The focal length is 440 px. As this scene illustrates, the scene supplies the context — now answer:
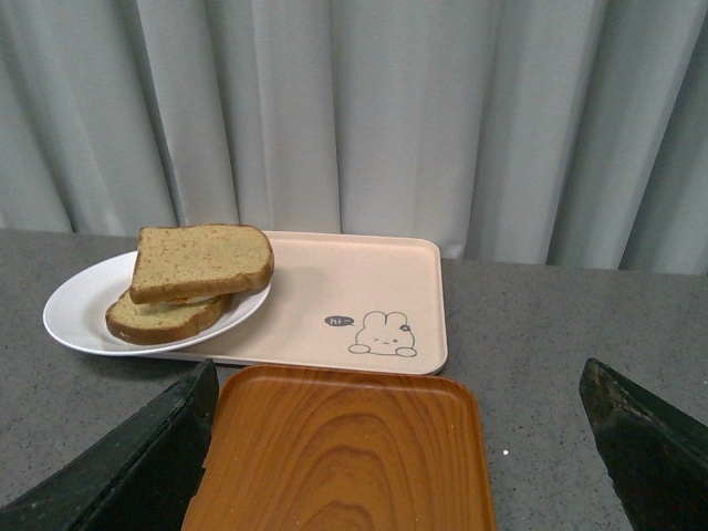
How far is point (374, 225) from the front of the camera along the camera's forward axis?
0.618 meters

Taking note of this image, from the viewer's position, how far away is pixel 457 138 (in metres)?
0.534

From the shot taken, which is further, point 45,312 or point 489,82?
point 489,82

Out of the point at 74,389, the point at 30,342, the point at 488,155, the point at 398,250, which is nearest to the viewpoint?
the point at 74,389

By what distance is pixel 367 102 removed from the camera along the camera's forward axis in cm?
52.5

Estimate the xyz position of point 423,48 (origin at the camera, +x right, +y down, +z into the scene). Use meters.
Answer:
(0.076, -0.246, 0.483)

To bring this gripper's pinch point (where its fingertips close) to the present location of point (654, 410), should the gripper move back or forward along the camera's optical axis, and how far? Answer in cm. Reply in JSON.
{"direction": "back", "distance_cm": 2.1}

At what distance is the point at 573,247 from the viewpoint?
0.611 metres

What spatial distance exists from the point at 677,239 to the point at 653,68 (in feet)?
0.749

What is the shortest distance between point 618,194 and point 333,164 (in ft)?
1.194

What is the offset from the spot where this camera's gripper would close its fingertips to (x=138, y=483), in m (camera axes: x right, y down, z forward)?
(-0.042, 0.012, -0.031)

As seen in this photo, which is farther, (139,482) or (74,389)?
(74,389)

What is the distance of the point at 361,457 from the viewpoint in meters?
0.345

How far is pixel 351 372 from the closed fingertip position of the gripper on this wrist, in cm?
31.9

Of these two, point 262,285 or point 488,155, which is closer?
point 262,285

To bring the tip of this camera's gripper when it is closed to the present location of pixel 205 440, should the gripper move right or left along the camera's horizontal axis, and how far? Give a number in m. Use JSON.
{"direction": "left", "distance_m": 0.039}

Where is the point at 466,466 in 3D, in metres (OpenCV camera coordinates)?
(0.086, 0.150, 0.337)

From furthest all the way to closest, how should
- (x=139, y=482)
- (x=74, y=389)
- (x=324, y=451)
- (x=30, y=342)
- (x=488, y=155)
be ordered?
(x=488, y=155)
(x=30, y=342)
(x=74, y=389)
(x=324, y=451)
(x=139, y=482)

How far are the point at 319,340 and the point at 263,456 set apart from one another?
5.75 inches

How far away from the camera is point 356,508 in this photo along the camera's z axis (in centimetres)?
31.0

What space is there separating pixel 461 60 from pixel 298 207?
27.3 cm

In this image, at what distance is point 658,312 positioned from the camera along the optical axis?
50.8 cm

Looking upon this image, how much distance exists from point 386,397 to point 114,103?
0.490 m

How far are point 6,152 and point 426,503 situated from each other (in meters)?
0.712

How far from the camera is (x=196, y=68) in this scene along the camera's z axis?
0.519 metres

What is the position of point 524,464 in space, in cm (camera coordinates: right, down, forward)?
(13.3, 15.1, 34.1)

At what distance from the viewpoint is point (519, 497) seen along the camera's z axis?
0.318 m
